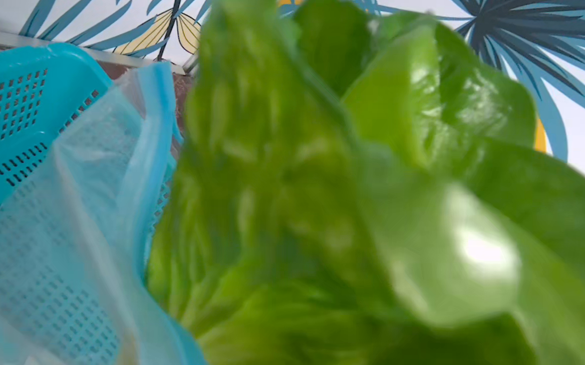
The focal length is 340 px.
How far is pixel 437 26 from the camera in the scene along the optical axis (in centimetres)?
8.4

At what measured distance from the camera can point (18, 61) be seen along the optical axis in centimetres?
27.8

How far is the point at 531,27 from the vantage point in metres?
0.552

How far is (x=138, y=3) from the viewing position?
52.5cm

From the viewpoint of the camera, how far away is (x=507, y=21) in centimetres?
56.2

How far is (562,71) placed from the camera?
0.545 meters

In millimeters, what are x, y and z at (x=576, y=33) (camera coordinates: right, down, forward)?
(360, -178, 536)

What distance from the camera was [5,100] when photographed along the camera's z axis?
284 millimetres

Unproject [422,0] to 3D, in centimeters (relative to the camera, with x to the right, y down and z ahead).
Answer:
(19.4, -26.4, 59.9)

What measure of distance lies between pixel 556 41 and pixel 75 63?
2.026 feet

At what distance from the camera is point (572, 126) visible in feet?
1.794

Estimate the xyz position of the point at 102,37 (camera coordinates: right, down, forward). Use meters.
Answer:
(-0.320, -0.230, 0.532)

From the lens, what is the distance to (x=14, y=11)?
1.306 ft
